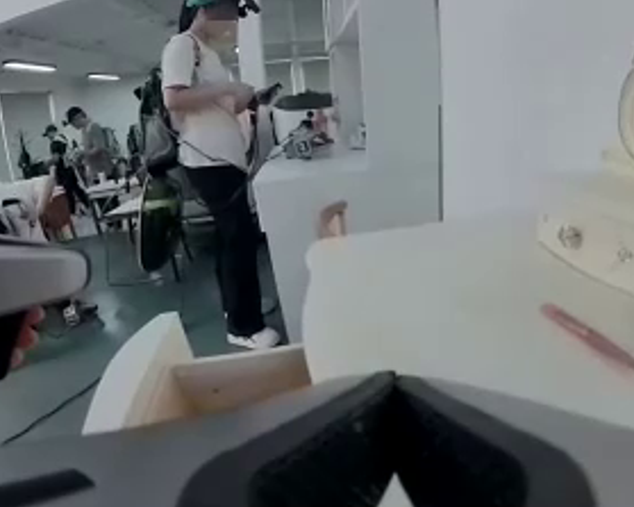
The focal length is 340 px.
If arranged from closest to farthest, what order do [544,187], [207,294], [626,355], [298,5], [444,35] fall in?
1. [626,355]
2. [544,187]
3. [444,35]
4. [207,294]
5. [298,5]

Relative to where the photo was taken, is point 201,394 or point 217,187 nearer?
point 201,394

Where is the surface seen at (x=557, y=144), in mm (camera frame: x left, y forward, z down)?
(-401, 465, -182)

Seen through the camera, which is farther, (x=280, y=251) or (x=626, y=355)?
(x=280, y=251)

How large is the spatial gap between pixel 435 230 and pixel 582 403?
340mm

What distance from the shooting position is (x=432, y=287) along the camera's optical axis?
1.146 feet

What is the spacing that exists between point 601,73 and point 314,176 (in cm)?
79.9

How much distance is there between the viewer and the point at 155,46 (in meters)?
3.847

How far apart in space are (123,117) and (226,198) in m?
3.813

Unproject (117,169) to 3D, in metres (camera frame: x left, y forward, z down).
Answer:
(2.168, 3.531, -0.841)

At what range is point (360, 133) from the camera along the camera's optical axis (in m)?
1.438

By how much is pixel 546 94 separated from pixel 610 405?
529 mm

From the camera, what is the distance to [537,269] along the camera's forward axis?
333 mm

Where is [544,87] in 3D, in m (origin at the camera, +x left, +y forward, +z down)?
(-0.385, 0.465, -0.289)

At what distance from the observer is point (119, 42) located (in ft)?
12.303

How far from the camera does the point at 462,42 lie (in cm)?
73.4

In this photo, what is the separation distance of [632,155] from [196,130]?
1.330 meters

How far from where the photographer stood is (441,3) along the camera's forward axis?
2.626ft

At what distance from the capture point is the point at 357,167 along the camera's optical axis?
107.3 cm

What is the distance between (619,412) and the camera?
15.7 centimetres

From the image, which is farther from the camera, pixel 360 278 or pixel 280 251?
pixel 280 251

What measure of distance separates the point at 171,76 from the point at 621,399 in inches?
56.59

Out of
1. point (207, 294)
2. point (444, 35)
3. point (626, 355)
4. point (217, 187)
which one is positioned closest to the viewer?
point (626, 355)
